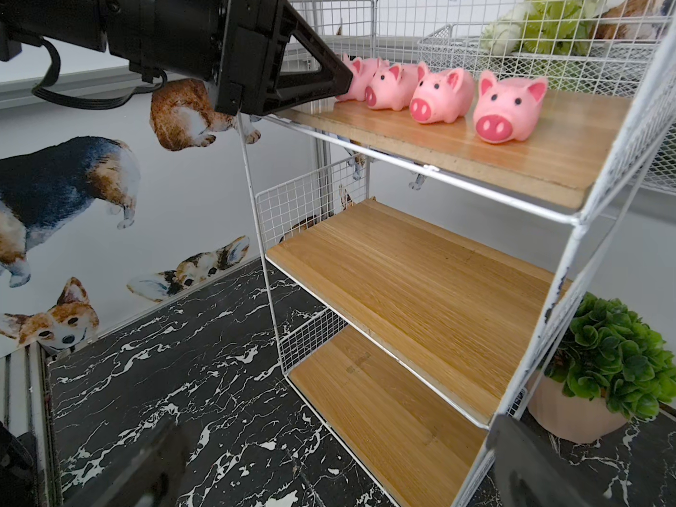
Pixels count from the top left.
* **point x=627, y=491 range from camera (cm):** 39.7
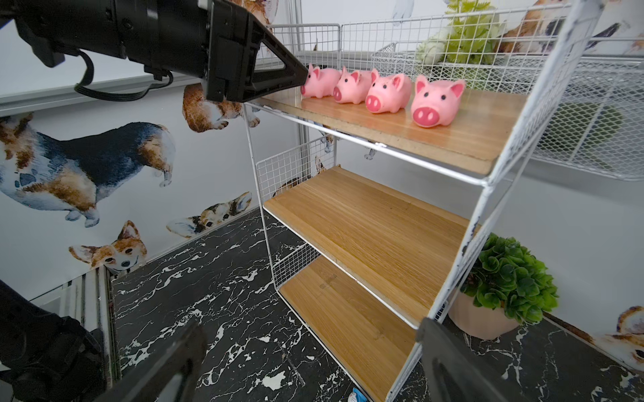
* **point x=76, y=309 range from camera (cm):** 54.3
